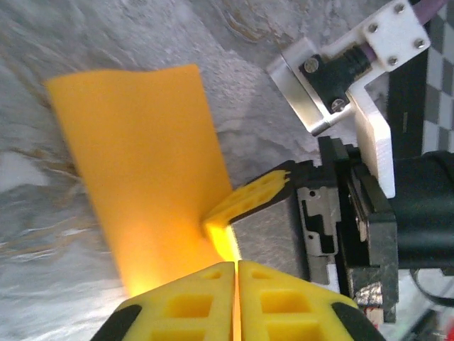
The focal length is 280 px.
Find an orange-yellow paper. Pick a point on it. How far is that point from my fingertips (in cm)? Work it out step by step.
Where the fingertips would meet: pixel (234, 275), depth ≈ 9.3 cm
Orange-yellow paper: pixel (139, 133), depth ≈ 15.5 cm
Forward = object depth − fingertip depth = 15.5 − 9.3 = 6.2 cm
Right of the fingertips ≈ -5.2 cm
Down from the fingertips ≈ -5.6 cm
Distance = √(forward² + right² + down²) = √(6.2² + (-5.2)² + (-5.6)²) = 9.8 cm
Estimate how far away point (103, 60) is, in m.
0.144
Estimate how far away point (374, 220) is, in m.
0.102
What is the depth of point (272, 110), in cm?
21.6
